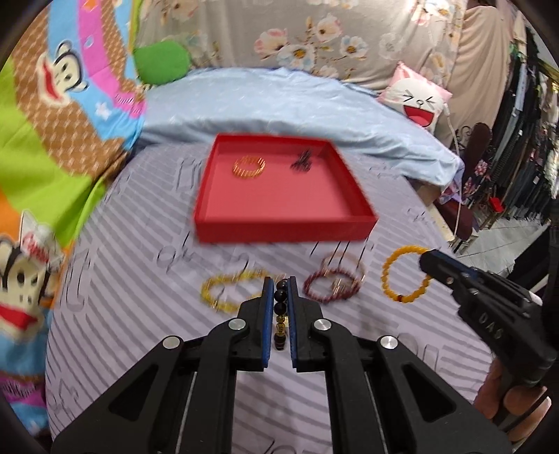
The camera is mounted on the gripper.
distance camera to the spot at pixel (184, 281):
237 millimetres
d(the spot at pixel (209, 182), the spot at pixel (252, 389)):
301 millimetres
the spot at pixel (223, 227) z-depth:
250 millimetres
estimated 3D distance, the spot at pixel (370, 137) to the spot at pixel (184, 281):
611 millimetres
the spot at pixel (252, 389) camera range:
167 millimetres
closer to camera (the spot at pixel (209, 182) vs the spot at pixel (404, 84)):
the spot at pixel (209, 182)
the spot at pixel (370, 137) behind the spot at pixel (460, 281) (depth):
465 millimetres
